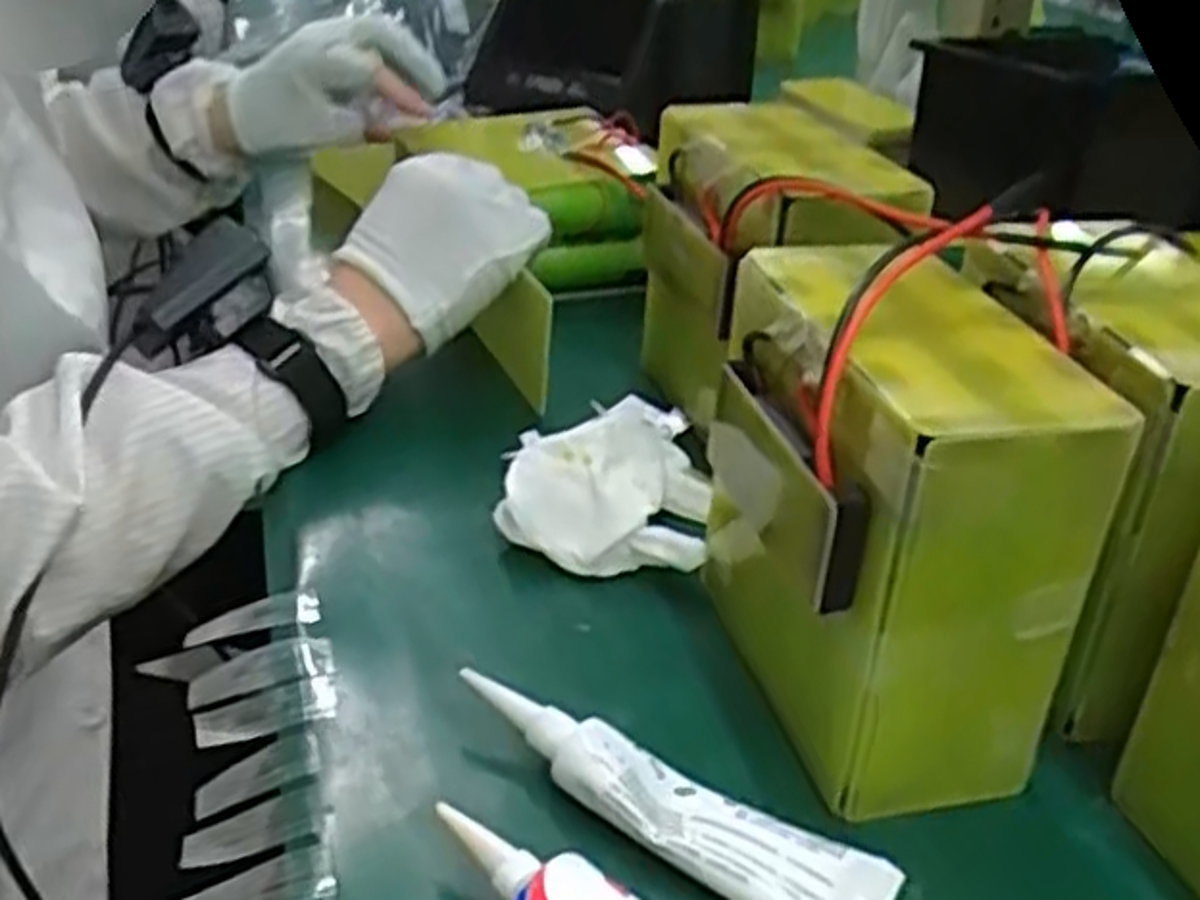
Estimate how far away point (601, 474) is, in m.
0.533
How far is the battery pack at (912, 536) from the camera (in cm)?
42.7
